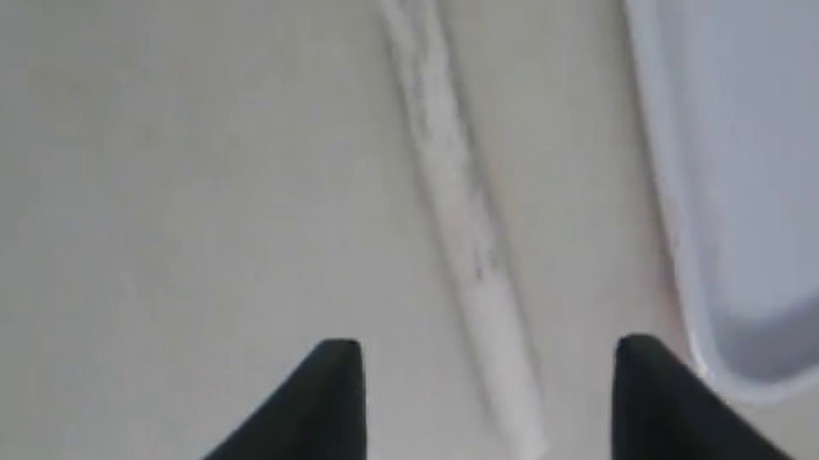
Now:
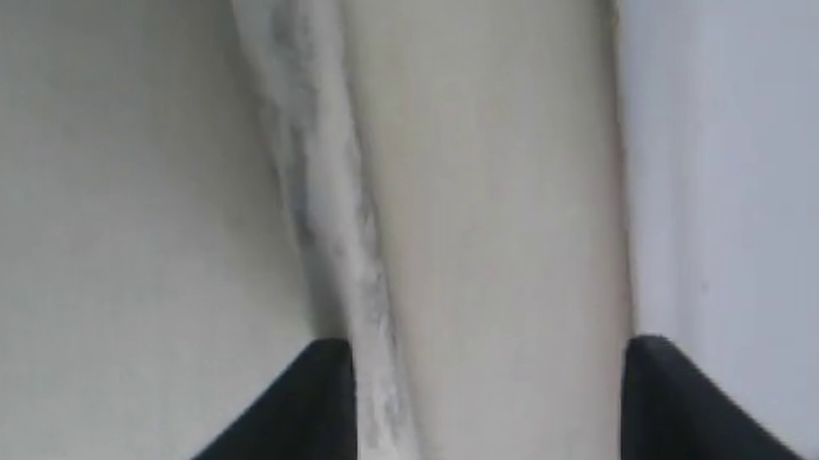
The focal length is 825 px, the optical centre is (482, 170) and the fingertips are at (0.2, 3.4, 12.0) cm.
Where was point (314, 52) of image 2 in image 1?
[421, 6]
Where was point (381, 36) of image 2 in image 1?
out of view
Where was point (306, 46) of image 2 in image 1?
[416, 1]
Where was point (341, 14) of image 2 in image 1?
out of view
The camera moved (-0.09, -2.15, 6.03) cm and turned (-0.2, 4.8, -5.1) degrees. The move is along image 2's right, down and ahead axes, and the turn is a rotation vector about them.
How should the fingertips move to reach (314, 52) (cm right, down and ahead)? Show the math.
Same point in image 1: (421, 6)
Lens distortion: small
With the camera's turn undone = (421, 6) rotated by (0.2, -4.8, 5.1) degrees = (366, -6)
Parallax in y = -6 - 52 = -58 px
Pixels from centre = -6 - 170 = -176 px
Depth = (focal length · move down - pixels from centre · move ahead) / parallax = (825 · (-2.15) - (-176) · 6.03) / (-58) = (-1773.75 - (-1061.28)) / (-58) = -712.47 / (-58) = 12.3 cm
Right of the camera = (x - centre x) · depth / focal length = (314 - 482) · 12.3 / 825 = -2.5 cm
Down from the camera = (y - centre y) · depth / focal length = (52 - 170) · 12.3 / 825 = -1.8 cm
From the fingertips = (right, down, depth) - fingertips = (-2.5, -1.8, 12.3) - (0.2, 3.4, 12.0) = (-2.7, -5.2, 0.3) cm
Between the fingers? no
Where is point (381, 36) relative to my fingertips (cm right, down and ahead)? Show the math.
Same point in image 1: out of view, so can't triangulate
Estimated depth ≈ 12.3 cm
Right of the camera = (x - centre x) · depth / focal length = (381 - 482) · 12.3 / 825 = -1.5 cm
Down from the camera = (y - centre y) · depth / focal length = (36 - 170) · 12.3 / 825 = -2.0 cm
From the fingertips = (right, down, depth) - fingertips = (-1.5, -2.0, 12.3) - (0.2, 3.4, 12.0) = (-1.7, -5.4, 0.3) cm
Between the fingers? no
